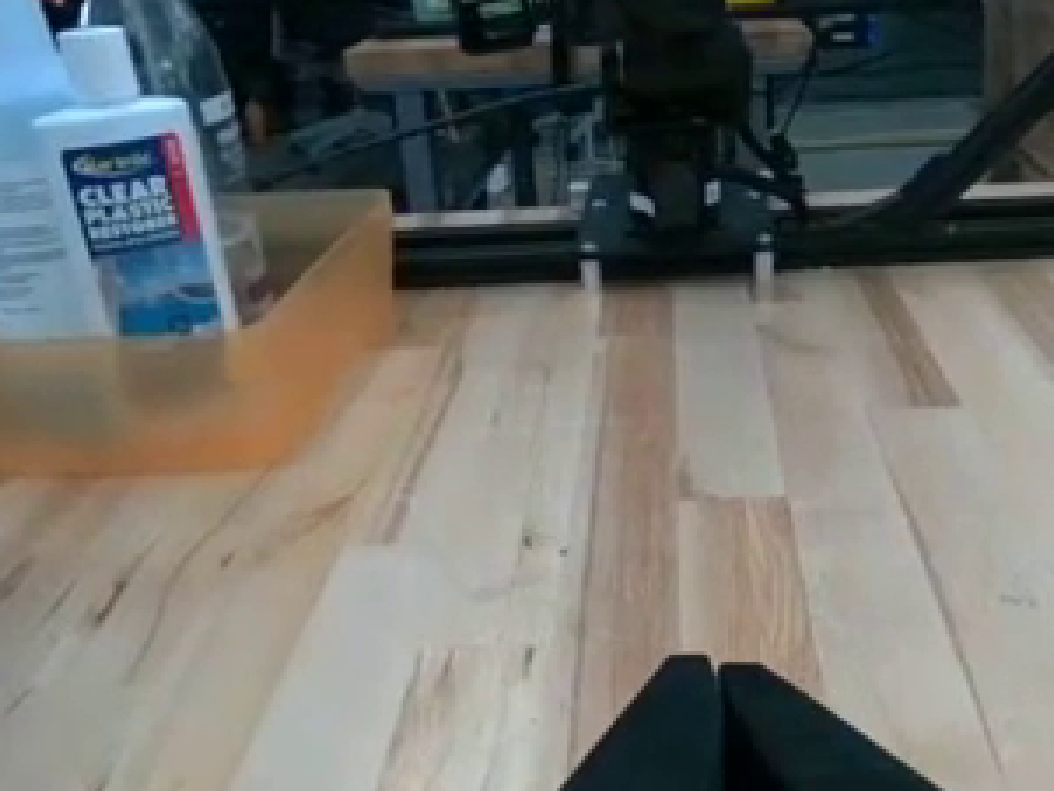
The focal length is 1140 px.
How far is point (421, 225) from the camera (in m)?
0.82
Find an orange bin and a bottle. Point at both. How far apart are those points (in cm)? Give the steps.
Orange bin: at (127, 404), depth ≈ 49.5 cm
Bottle: at (117, 141), depth ≈ 48.1 cm
Gap across the image ≈ 11.1 cm
Depth gap = 49.5 − 48.1 = 1.4 cm
Straight-line distance = √(gap across the image² + depth gap²) = √(11.1² + 1.4²) = 11.2 cm
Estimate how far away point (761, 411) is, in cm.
53.6
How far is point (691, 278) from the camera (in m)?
0.72
